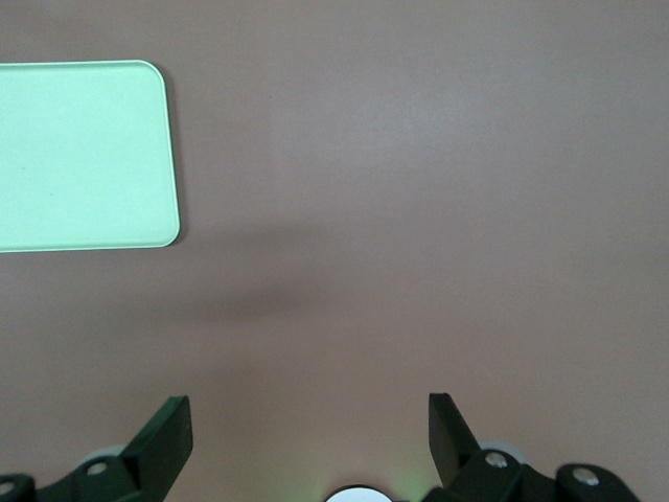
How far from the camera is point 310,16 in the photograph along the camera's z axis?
1.832ft

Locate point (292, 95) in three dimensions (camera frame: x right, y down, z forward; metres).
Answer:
(-0.065, -0.226, 0.580)

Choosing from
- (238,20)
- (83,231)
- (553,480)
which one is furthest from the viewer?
(83,231)

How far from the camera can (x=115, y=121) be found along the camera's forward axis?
22.90 inches

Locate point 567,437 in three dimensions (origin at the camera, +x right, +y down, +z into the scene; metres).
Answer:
(0.399, 0.321, 0.695)

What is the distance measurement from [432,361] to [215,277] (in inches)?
14.74

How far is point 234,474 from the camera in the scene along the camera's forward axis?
2.315 feet

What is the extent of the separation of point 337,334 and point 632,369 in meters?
0.499

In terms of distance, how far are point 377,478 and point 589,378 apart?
0.400m

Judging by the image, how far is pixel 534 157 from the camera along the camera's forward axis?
1.964 feet

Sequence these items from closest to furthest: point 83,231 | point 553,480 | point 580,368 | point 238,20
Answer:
1. point 553,480
2. point 238,20
3. point 83,231
4. point 580,368

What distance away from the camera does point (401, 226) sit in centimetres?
61.9

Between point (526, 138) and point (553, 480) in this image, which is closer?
point (553, 480)

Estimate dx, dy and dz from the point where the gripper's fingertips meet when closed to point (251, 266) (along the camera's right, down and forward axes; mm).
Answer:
(-122, -39, 466)

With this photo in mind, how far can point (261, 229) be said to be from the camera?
2.029 ft

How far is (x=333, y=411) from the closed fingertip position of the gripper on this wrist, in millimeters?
558

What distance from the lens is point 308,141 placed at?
59.3cm

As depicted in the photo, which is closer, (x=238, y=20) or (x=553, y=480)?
(x=553, y=480)

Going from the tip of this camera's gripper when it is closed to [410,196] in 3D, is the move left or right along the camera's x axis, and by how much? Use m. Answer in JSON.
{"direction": "right", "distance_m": 0.121}

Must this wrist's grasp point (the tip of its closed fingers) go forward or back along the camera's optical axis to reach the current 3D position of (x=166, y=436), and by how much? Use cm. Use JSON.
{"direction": "back", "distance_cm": 3.7}

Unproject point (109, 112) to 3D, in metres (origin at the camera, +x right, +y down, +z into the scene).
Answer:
(-0.329, -0.203, 0.579)

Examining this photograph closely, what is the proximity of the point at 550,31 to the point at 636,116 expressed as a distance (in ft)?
0.587

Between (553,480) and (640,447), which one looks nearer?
(553,480)

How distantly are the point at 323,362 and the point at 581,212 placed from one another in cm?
46.7

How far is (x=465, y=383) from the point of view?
672 mm

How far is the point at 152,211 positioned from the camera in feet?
1.995

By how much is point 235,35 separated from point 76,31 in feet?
0.727
